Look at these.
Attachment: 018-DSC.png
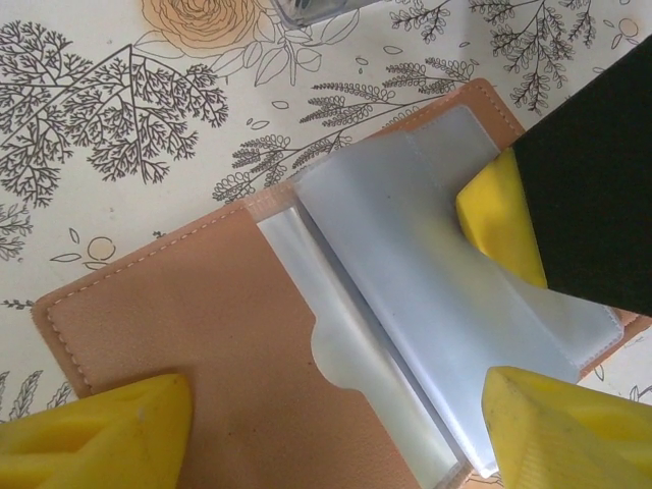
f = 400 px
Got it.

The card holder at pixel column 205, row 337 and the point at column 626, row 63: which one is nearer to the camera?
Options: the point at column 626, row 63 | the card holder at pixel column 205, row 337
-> the point at column 626, row 63
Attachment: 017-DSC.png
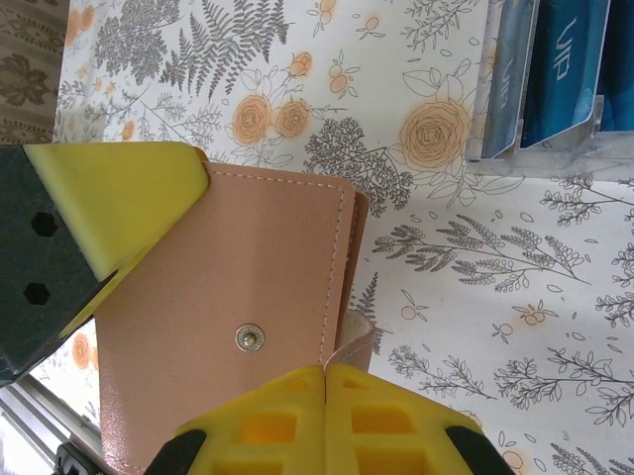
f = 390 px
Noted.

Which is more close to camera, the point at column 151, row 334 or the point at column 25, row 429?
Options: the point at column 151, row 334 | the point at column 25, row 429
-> the point at column 151, row 334
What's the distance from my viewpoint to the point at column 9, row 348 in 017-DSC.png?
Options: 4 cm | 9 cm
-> 9 cm
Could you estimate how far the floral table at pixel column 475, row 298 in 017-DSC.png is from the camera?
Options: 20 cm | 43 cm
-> 20 cm
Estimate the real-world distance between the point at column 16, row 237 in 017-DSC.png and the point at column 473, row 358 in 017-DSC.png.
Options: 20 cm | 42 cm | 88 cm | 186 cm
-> 20 cm
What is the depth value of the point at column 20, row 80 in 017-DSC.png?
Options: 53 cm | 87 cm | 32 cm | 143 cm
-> 53 cm
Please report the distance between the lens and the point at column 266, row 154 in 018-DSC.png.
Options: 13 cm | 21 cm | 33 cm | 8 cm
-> 13 cm
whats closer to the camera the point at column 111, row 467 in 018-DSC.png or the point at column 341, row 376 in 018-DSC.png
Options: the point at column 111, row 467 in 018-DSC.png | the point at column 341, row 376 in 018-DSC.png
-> the point at column 111, row 467 in 018-DSC.png
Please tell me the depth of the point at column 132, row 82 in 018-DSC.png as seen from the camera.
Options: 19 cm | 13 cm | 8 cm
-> 13 cm
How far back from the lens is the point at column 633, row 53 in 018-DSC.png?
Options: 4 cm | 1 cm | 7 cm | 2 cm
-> 7 cm
